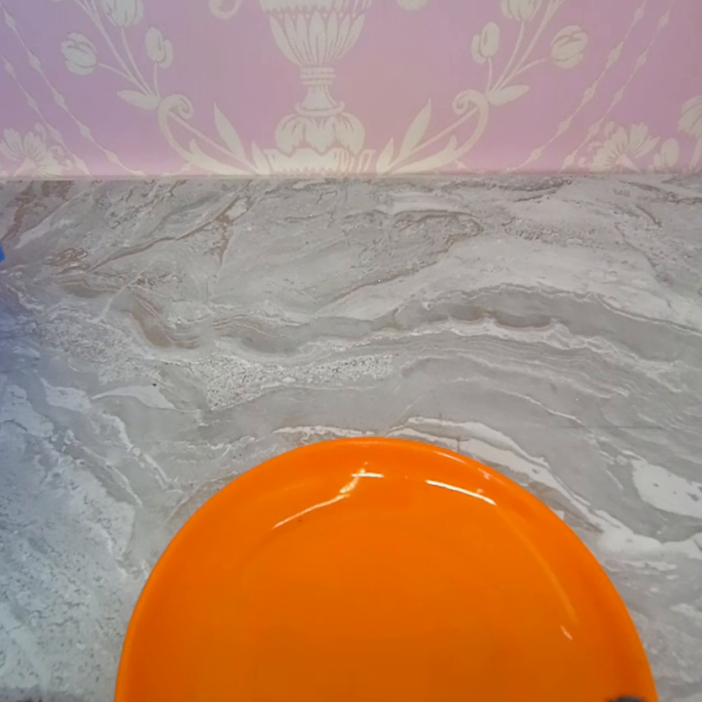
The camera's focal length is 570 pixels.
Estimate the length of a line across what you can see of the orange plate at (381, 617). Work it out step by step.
True size ≈ 15.1 cm
Opposite edges: (117, 681), (654, 681)
Apparent size = 654 − 117 = 537 px
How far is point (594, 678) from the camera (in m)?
0.167
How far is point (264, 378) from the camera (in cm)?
26.6
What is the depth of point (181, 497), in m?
0.223
